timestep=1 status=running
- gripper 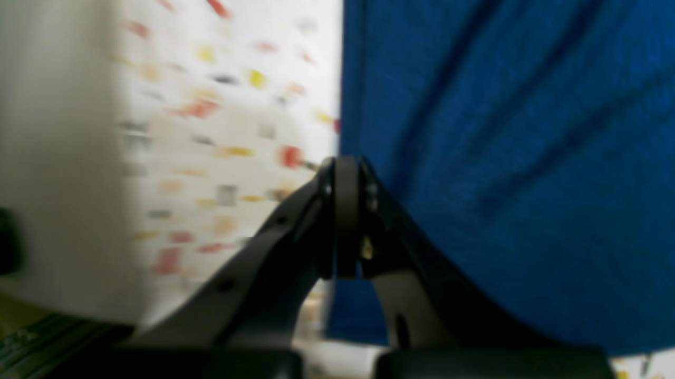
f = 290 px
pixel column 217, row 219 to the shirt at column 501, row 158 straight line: 0.175 meters
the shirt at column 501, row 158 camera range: 0.145 meters
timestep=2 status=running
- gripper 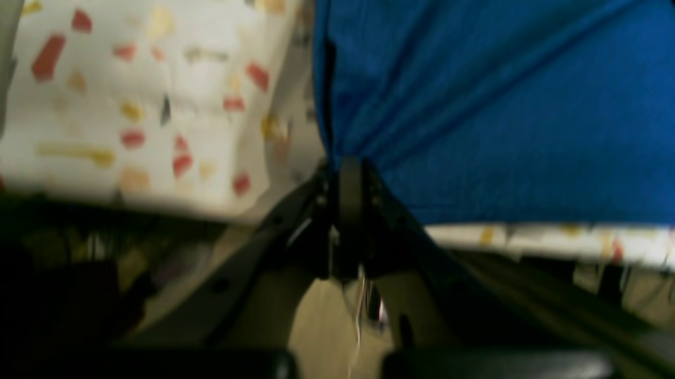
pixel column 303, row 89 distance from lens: 0.146 meters
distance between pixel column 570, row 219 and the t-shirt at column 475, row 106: 0.083 meters
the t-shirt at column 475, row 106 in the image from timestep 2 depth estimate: 0.149 meters
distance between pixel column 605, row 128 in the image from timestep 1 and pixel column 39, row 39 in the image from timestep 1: 0.359 meters
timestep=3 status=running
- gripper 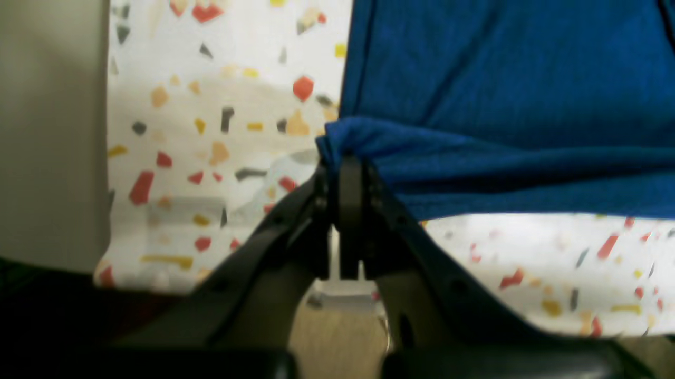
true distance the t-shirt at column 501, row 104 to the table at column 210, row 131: 0.181 meters
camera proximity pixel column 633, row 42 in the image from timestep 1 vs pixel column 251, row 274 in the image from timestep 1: Pixel column 251, row 274 in the image from timestep 1
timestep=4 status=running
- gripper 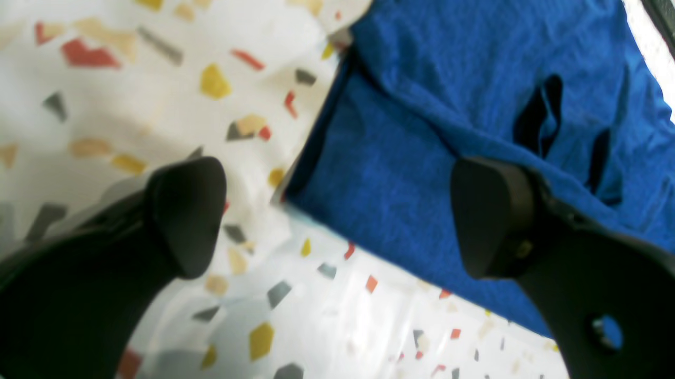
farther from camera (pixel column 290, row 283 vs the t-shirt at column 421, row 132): The t-shirt at column 421, row 132
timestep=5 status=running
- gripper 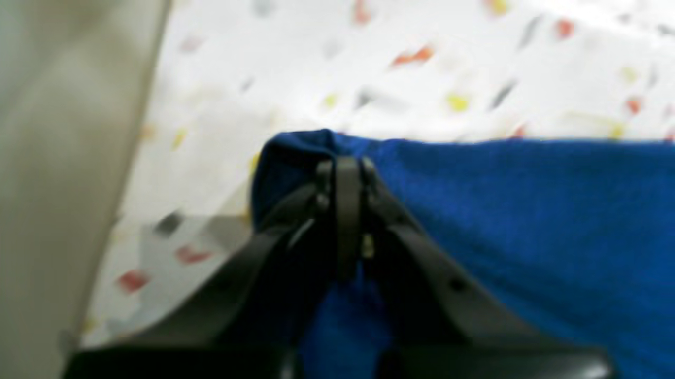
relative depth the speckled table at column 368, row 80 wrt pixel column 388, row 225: 0.043 meters
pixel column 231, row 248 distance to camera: 0.124 meters
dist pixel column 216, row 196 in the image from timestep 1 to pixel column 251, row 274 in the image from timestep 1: 0.138 meters
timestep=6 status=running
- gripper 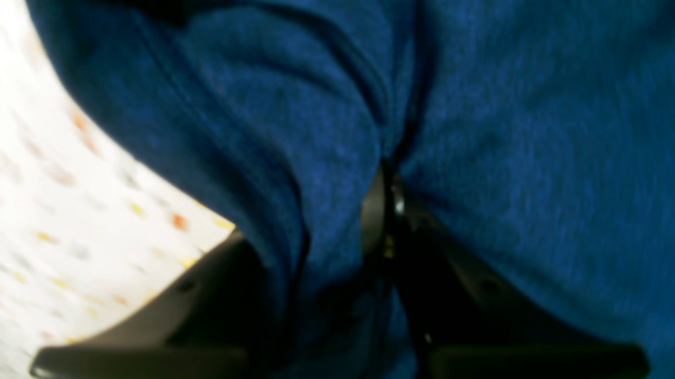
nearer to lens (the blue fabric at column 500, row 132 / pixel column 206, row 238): The blue fabric at column 500, row 132
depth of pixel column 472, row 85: 0.094 meters
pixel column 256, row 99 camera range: 0.093 meters
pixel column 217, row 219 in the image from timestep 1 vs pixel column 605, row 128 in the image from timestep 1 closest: Pixel column 605, row 128 in the image from timestep 1
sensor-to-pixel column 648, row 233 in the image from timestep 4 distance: 0.303 meters
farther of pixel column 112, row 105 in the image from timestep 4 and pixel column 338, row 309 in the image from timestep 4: Pixel column 338, row 309 in the image from timestep 4
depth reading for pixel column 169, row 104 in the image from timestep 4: 0.105 meters
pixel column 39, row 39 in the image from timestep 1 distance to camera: 0.203 meters
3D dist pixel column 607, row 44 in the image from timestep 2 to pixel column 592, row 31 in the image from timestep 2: 0.011 meters
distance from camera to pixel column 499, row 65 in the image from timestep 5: 0.127 meters
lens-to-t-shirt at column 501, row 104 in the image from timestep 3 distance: 0.179 meters
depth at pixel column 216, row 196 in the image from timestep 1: 0.188 meters
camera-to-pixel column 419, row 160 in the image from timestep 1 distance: 0.156 meters
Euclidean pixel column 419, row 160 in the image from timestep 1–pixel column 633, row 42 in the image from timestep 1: 0.105 meters
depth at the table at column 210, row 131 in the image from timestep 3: 0.174 meters
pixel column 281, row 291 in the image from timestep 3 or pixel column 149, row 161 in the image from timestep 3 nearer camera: Pixel column 281, row 291 in the image from timestep 3
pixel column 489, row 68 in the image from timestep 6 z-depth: 0.092 meters
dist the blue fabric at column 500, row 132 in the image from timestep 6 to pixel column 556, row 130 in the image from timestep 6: 0.020 meters
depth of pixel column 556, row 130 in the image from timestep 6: 0.100 meters
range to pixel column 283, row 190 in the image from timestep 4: 0.124 meters
